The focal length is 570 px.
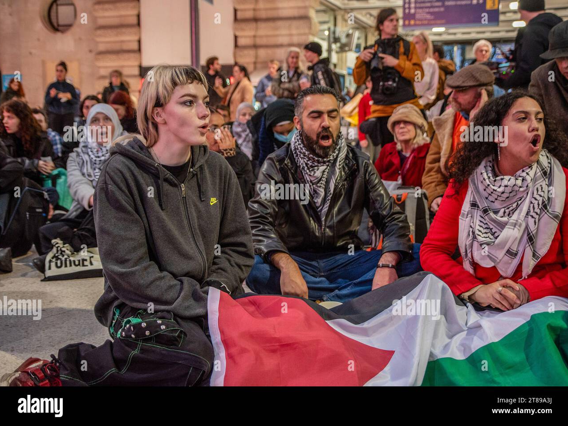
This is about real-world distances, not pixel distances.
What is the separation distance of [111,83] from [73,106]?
757mm

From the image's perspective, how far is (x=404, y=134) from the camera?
4.95m

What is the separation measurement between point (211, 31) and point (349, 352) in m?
10.4

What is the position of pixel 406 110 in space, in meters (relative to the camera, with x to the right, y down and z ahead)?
(1.08, -0.91, 5.06)

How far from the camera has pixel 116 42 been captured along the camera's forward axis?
12334 mm

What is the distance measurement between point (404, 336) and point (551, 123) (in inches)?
50.9

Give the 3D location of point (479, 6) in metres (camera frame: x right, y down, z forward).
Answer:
(4.37, -4.61, 12.81)

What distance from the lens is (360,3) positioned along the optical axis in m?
19.3

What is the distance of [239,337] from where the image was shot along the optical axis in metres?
2.29

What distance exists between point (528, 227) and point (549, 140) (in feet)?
1.53

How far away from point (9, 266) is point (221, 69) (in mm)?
7126

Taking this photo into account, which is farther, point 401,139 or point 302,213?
point 401,139

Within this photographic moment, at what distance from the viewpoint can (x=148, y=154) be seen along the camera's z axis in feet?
8.21

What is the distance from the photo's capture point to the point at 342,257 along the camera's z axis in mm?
3470

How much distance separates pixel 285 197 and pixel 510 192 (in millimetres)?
1353

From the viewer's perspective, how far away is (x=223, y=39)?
1184 cm

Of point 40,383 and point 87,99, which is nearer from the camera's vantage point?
point 40,383

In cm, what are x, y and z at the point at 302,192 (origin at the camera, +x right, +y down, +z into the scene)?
(11, -13, 353)

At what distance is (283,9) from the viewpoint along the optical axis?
39.9 ft

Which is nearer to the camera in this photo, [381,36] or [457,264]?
[457,264]

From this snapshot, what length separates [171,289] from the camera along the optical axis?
237 centimetres
